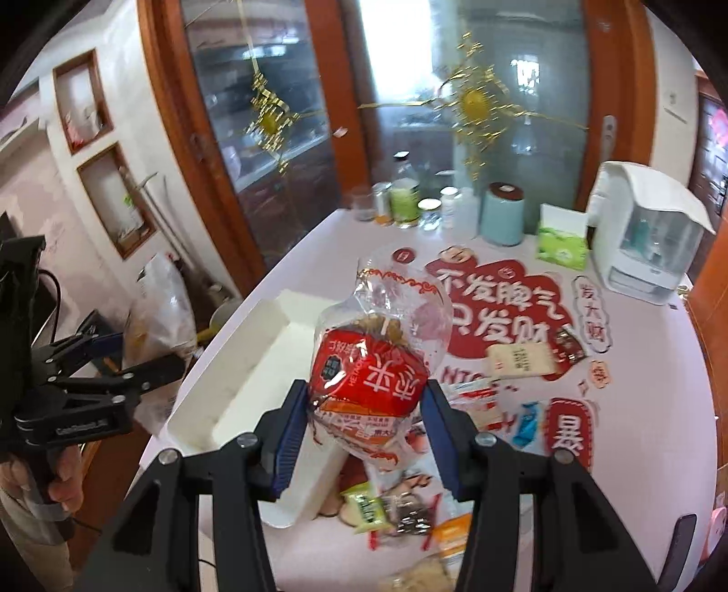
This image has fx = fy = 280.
> Compare the depth of the point at (447,378) and the red-labelled packet near (368,378); which is closer to the camera? If it isn't there, say 'can't see it'.
The red-labelled packet near (368,378)
> Straight-line distance, the point at (500,375) to the point at (500,285)? I need it in inches.
About 8.5 inches
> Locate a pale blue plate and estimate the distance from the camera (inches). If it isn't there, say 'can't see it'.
can't see it
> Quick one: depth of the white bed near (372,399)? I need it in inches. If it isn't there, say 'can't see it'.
can't see it
